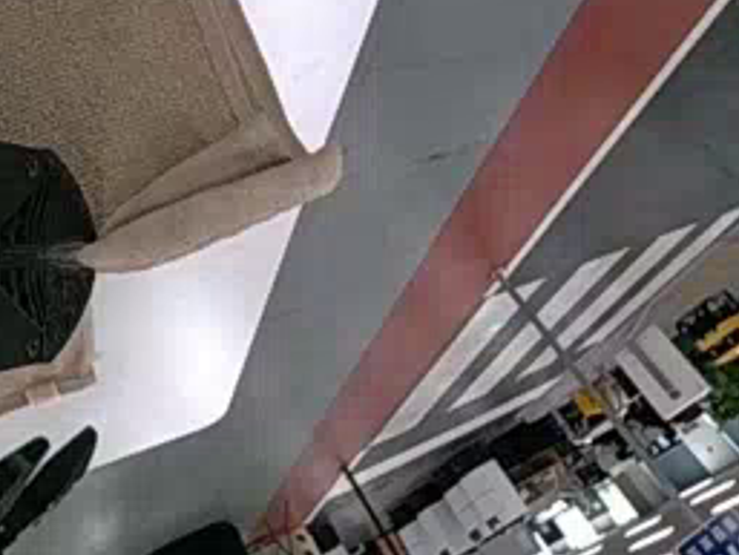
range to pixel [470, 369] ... 5.22 metres
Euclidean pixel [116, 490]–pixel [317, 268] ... 1.77 metres
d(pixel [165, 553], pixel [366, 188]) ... 3.60 metres
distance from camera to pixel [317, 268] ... 2.47 metres
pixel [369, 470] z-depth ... 6.32 metres
